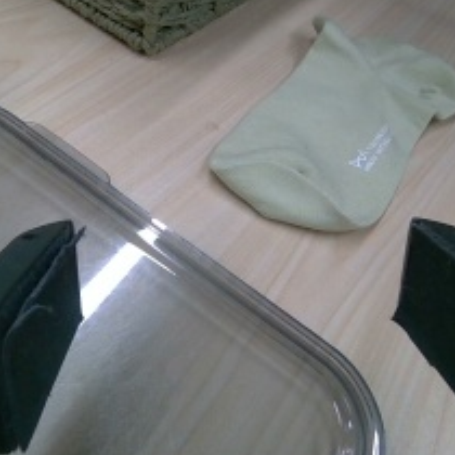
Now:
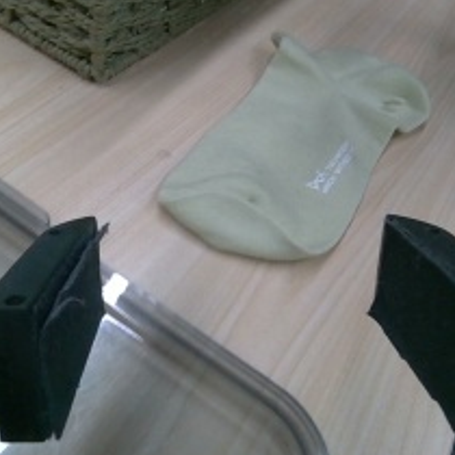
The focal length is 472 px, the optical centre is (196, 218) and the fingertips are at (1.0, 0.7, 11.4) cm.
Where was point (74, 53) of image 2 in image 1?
[126, 25]
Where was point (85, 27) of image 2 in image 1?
out of view
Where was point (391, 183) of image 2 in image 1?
[428, 166]
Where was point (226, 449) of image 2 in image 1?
[279, 401]
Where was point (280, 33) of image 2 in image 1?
[322, 18]
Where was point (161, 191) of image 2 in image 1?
[212, 160]
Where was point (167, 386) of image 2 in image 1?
[223, 340]
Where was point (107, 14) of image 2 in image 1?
out of view
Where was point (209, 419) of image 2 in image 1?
[263, 372]
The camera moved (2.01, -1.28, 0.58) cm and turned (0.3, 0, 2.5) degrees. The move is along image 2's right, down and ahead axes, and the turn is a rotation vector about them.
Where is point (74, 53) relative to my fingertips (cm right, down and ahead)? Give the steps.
Same point in image 1: (126, 25)
Lens distortion: small
Corrected for the turn = (126, 25) rotated by (-0.3, 0, -2.5) degrees = (118, 31)
Disparity in x = 118 − 74 = 44 px
Pixels from centre = 118 − 196 = -78 px
Depth = (focal length × move right − pixels from centre × move ahead) / disparity = (472 × 2.01 − (-78) × 0.58) / 44 = (948.72 − (-45.24)) / 44 = 993.96 / 44 = 22.6 cm
Right of the camera = (x − centre x) × depth / focal length = (74 − 196) × 22.6 / 472 = -5.8 cm
Down from the camera = (y − centre y) × depth / focal length = (53 − 218) × 22.6 / 472 = -7.9 cm
Offset = (right, down, depth) − fingertips = (-5.8, -7.9, 22.6) − (1.0, 0.7, 11.4) = (-6.8, -8.6, 11.2) cm
If I closed now, would that point be between the fingertips? no
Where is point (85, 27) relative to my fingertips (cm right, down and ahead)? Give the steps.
Same point in image 1: out of view, so can't triangulate
Estimated depth ≈ 21.1 cm
Right of the camera = (x − centre x) × depth / focal length = (85 − 196) × 21.1 / 472 = -5.0 cm
Down from the camera = (y − centre y) × depth / focal length = (27 − 218) × 21.1 / 472 = -8.5 cm
Offset = (right, down, depth) − fingertips = (-5.0, -8.5, 21.1) − (1.0, 0.7, 11.4) = (-6.0, -9.2, 9.7) cm
If I closed now, would that point be between the fingertips? no
